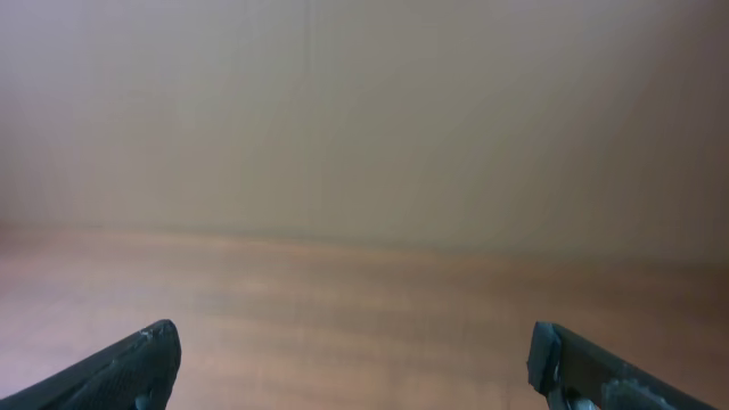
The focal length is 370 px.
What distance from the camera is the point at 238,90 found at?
624 millimetres

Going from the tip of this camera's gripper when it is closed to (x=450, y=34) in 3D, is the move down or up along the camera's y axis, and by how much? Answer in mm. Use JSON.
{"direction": "up", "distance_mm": 285}

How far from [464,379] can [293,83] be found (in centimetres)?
49.2

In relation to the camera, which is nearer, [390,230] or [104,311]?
[104,311]

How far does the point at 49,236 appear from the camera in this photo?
28.42 inches

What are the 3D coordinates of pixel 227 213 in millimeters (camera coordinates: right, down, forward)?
(-255, 19, 705)

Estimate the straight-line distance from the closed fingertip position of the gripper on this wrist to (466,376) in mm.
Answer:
326

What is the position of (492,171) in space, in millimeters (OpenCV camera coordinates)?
(213, -52, 597)

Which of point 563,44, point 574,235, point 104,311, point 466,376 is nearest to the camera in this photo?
point 466,376

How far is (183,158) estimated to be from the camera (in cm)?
68.2

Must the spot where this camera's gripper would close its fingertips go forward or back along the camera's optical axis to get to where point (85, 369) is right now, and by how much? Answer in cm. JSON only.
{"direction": "back", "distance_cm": 2.9}

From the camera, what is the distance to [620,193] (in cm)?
57.4

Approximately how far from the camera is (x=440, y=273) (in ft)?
1.860

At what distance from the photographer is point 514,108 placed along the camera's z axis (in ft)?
1.839

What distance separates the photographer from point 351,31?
566mm

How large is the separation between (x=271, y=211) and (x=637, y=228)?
0.617 metres

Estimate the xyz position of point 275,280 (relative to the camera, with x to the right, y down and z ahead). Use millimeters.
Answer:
(-128, 115, 552)

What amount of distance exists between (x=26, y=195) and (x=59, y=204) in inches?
3.02

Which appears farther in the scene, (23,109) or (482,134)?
(23,109)

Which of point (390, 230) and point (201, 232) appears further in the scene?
point (201, 232)

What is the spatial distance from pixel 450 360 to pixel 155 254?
523 millimetres

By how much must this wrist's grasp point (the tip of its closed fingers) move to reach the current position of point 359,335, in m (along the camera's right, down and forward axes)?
(-0.002, 0.120, 0.338)

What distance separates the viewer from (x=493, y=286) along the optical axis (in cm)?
53.3

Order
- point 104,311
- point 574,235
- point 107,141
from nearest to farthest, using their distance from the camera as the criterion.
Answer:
point 104,311, point 574,235, point 107,141

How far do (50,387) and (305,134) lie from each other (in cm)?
59.0

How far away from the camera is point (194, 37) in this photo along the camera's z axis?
60.6cm

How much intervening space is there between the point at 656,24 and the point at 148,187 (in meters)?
0.870
